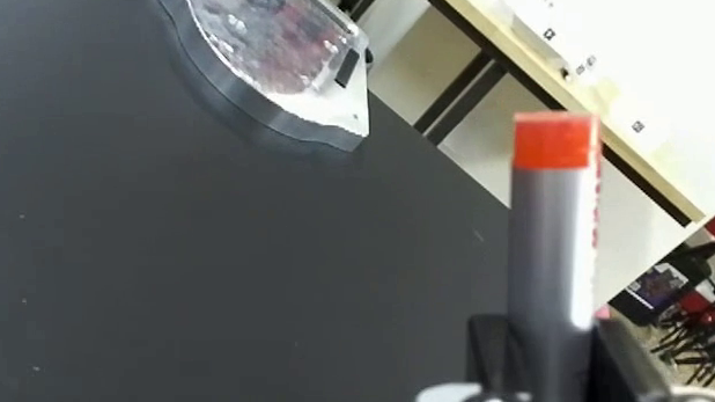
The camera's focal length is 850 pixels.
Prompt: From the camera's point of view, is the spot at <20, 97> more than 0.89 m away? Return a boolean.
Response: False

Prompt: What's the depth of the spot at <492, 103> in this frame in meters?
Response: 2.28 m

Prompt: What's the extra depth of the spot at <671, 87> beyond the spot at <321, 364> in meters?
Response: 1.71 m

Prompt: What's the depth of the spot at <713, 152> in this frame in meters?
Response: 2.20 m

Prompt: Depth estimate for the spot at <430, 23>, please. (in meters)
Response: 2.34 m

Prompt: Is the camera more than 2 m away from the spot at <647, 311>? Return a boolean.
Response: True

Prompt: how far between the spot at <671, 87> and the spot at <430, 23>
(in meters)
Response: 0.65 m

